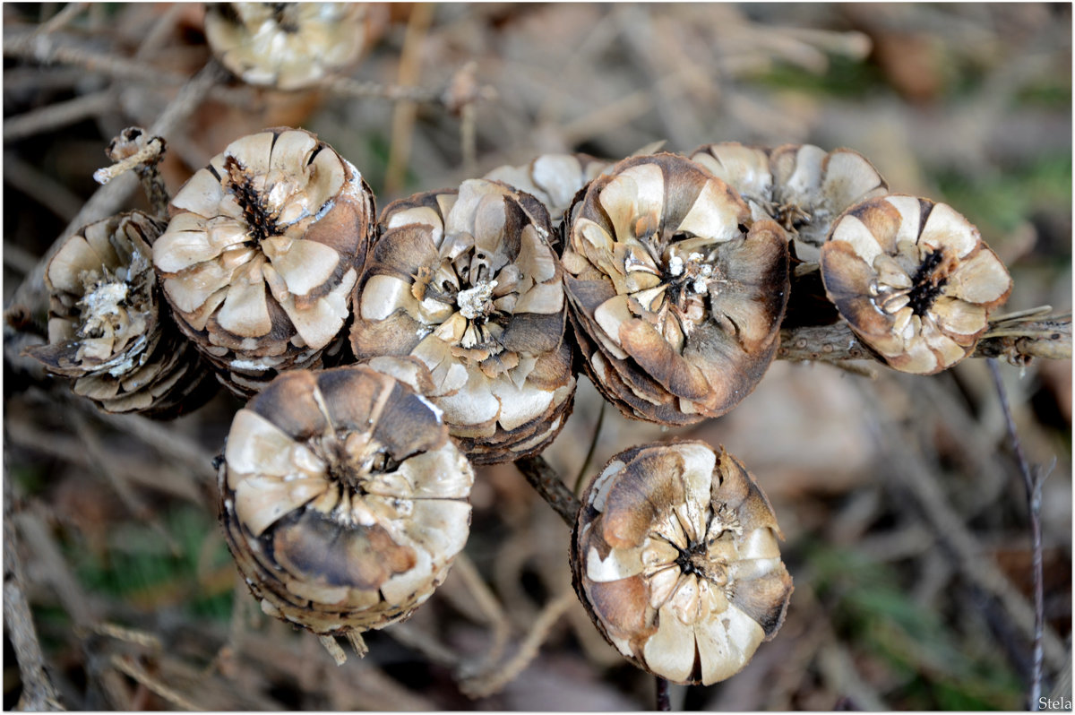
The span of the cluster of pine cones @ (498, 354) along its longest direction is 11.2 cm.
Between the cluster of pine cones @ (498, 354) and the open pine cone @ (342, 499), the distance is 2.6 cm.
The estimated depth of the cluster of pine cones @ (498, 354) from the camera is 11.9 cm.
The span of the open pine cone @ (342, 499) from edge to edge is 2.7 cm.
